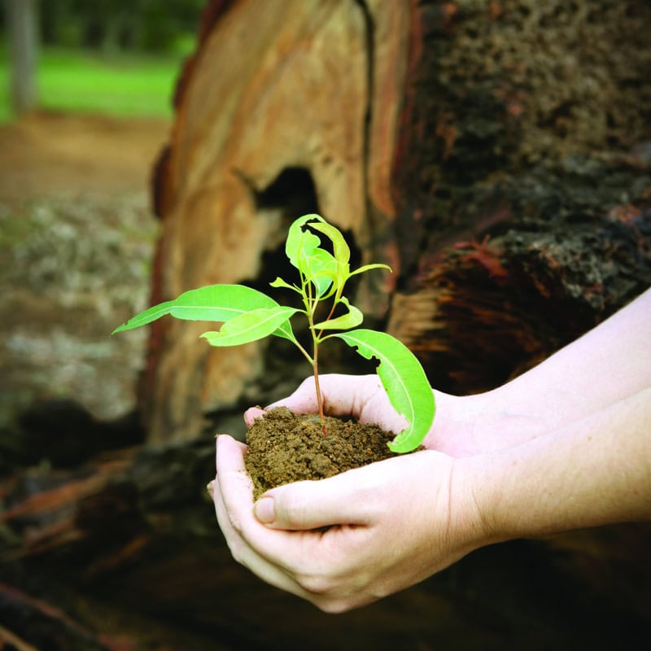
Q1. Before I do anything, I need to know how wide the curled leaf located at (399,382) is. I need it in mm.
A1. ~23 mm

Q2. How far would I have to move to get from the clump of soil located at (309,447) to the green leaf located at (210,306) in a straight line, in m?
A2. ~0.097 m

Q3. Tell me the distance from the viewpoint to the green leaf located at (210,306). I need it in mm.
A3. ~597 mm

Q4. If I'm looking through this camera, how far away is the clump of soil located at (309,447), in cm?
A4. ~60.4 cm

